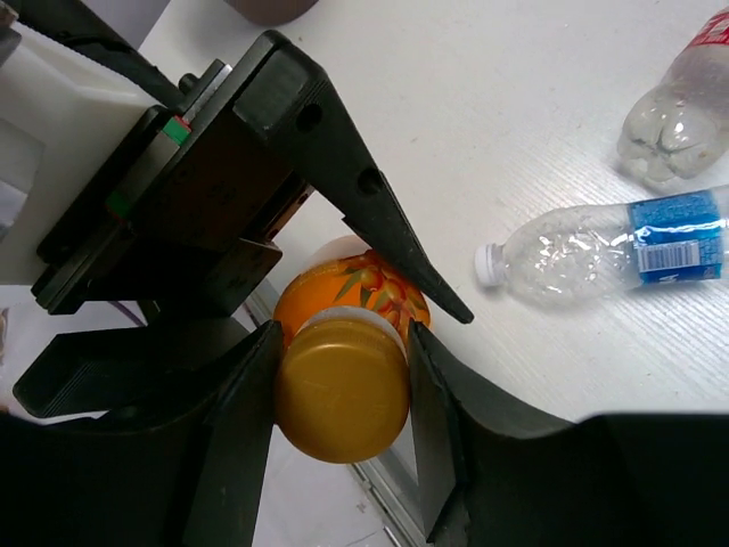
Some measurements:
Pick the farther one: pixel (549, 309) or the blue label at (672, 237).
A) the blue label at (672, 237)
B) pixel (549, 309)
B) pixel (549, 309)

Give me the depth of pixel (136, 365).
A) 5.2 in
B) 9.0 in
A) 5.2 in

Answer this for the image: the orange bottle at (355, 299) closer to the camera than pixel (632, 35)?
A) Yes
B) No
A) Yes

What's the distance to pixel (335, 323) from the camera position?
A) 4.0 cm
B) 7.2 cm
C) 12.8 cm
C) 12.8 cm

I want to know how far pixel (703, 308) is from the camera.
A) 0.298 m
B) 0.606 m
A) 0.298 m

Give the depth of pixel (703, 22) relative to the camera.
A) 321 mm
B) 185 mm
A) 321 mm

